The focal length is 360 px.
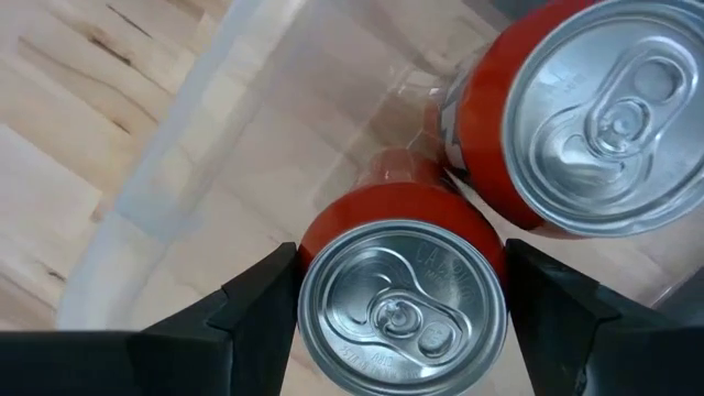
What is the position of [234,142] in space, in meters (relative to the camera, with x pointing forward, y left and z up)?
(0.214, 0.074, 0.036)

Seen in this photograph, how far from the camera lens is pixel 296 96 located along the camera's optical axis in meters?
0.206

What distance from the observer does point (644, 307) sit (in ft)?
0.220

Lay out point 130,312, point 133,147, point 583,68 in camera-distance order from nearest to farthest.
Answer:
point 583,68
point 133,147
point 130,312

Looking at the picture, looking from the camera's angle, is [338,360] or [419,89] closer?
[338,360]

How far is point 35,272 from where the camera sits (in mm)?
243

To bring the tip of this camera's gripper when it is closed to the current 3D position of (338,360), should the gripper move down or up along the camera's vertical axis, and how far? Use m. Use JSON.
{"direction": "down", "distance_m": 0.022}

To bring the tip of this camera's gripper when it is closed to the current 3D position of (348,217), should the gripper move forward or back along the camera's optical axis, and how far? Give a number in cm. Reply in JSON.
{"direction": "back", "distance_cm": 1.8}

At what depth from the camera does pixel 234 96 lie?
8.22 inches

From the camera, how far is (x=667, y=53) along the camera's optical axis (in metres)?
0.075

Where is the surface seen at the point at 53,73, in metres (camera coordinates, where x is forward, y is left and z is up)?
(0.214, 0.184, 0.078)

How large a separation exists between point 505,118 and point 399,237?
36 millimetres

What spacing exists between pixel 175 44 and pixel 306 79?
0.079 metres

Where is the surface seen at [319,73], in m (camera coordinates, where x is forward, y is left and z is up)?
(0.203, 0.021, 0.073)

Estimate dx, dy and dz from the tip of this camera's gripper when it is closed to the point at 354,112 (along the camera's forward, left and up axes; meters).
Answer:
(0.097, 0.012, 0.070)

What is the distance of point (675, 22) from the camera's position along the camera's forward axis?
0.244 ft

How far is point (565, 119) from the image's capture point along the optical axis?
80 millimetres

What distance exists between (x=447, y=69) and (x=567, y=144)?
131 mm

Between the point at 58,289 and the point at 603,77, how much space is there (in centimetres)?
32.2

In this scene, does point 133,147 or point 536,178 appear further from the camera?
point 133,147

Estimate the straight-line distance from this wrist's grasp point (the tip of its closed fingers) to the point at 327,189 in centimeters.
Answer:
11.4

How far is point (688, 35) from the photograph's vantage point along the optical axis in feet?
0.245

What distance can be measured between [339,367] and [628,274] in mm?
207

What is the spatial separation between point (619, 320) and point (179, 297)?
24.5 cm

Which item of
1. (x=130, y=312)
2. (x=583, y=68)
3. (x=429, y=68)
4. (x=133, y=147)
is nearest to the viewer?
(x=583, y=68)

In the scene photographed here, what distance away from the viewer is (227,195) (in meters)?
0.221
